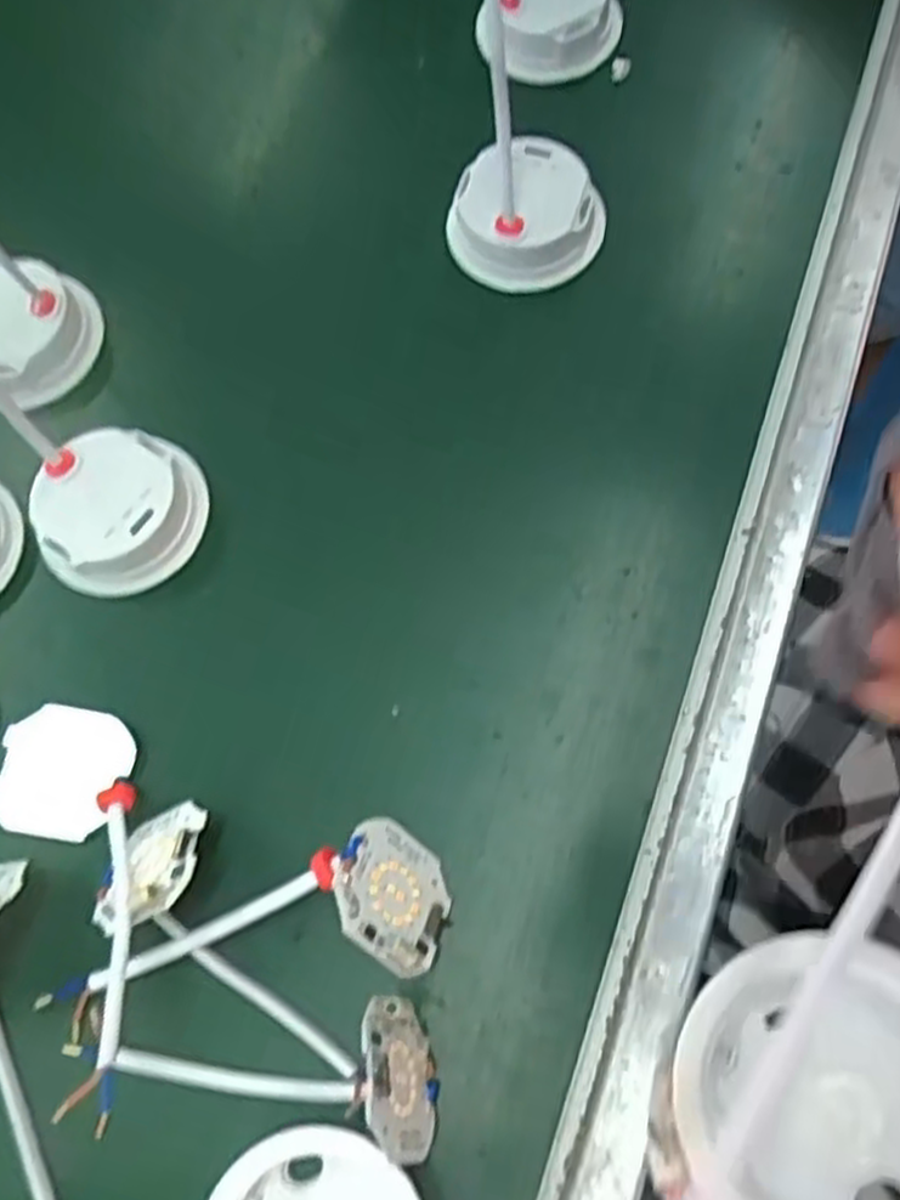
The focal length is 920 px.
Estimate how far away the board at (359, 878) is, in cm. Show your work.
Opposite edges: (130, 959), (436, 959)
Physical span ≈ 10.4 cm
Span in the image = 436 - 130 = 306 px
Distance = focal length · physical span / span in the image = 920 · 10.4 / 306 = 31.3 cm
